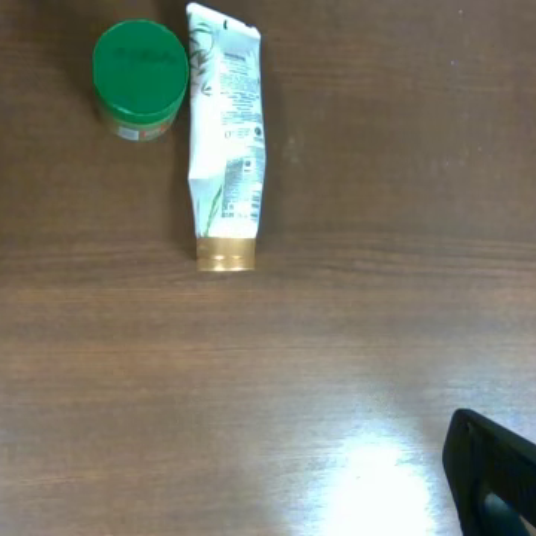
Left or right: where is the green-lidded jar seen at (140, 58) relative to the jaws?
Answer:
Left
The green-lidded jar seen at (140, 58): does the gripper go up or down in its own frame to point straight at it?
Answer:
Up
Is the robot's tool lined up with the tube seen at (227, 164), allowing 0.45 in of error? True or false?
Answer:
False
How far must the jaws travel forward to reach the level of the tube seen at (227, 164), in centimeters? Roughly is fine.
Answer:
31 cm
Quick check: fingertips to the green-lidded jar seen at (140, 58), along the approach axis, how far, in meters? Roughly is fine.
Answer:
0.29 m
